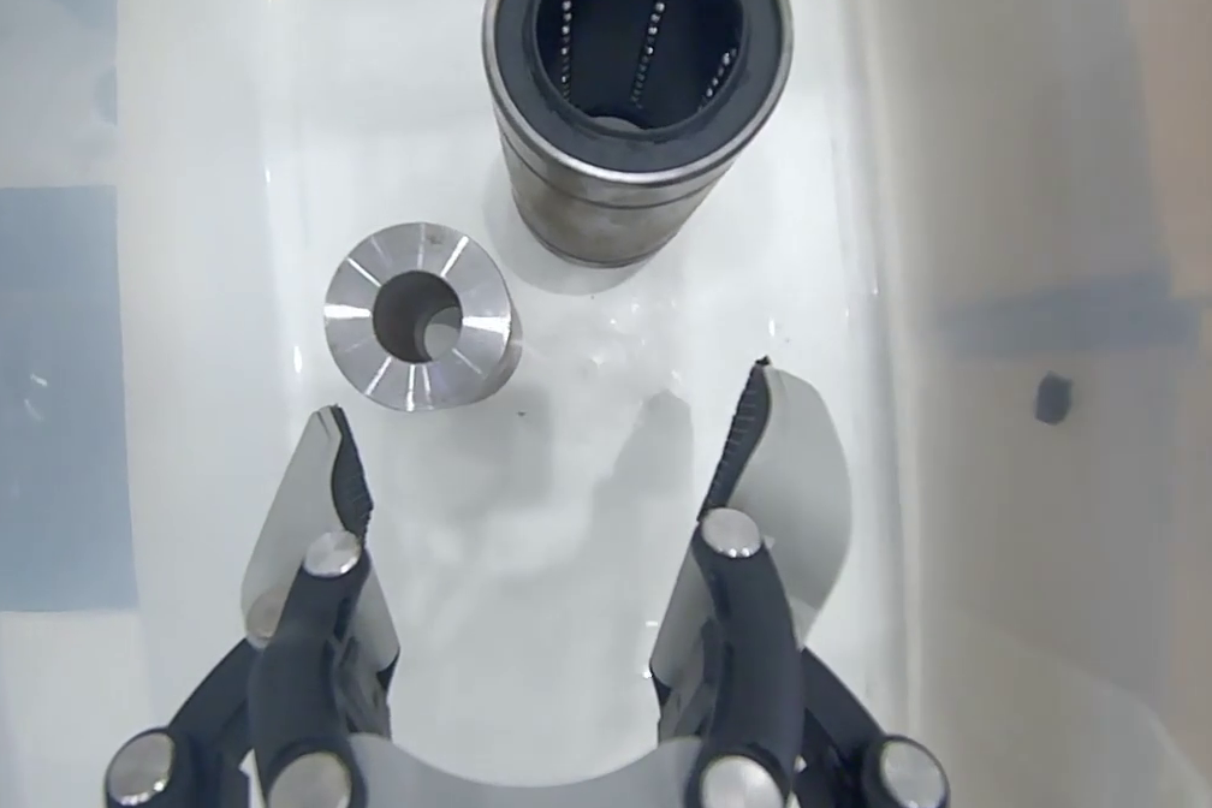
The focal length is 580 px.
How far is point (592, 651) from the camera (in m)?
0.17
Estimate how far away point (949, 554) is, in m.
0.14
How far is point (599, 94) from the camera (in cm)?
13.7
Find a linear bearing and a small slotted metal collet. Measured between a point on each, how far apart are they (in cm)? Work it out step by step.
Linear bearing: pixel (640, 155), depth ≈ 9.3 cm
Small slotted metal collet: pixel (419, 318), depth ≈ 12.1 cm
Offset across the image ≈ 4.8 cm
Depth offset = 12.1 − 9.3 = 2.8 cm
Distance = √(offset across the image² + depth offset²) = √(4.8² + 2.8²) = 5.6 cm
